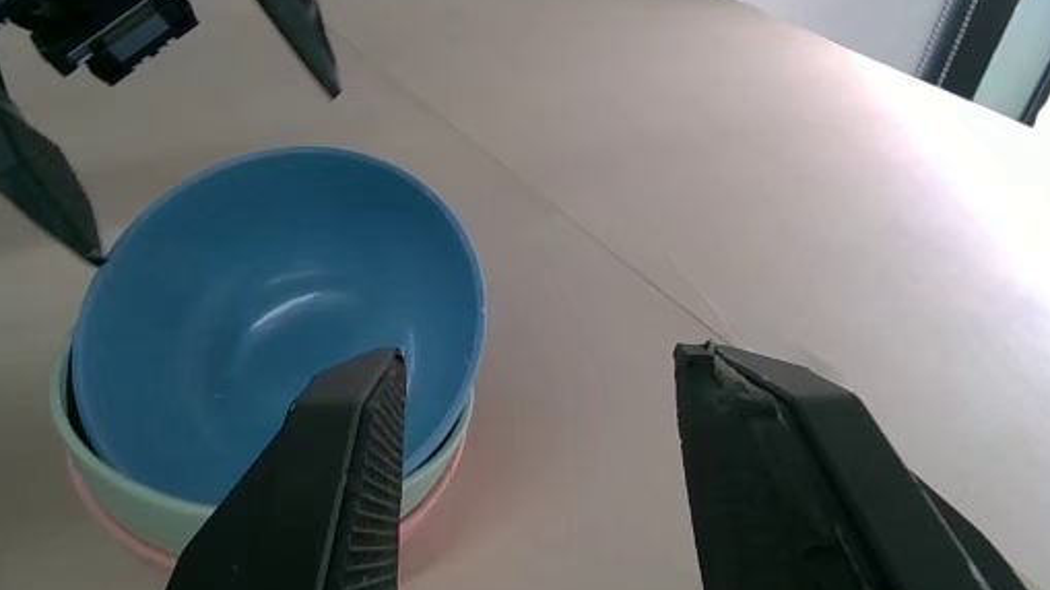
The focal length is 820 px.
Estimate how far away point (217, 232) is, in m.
0.292
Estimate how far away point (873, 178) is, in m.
0.525
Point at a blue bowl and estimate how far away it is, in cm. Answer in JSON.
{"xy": [287, 263], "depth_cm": 30.9}
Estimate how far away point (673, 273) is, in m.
0.433
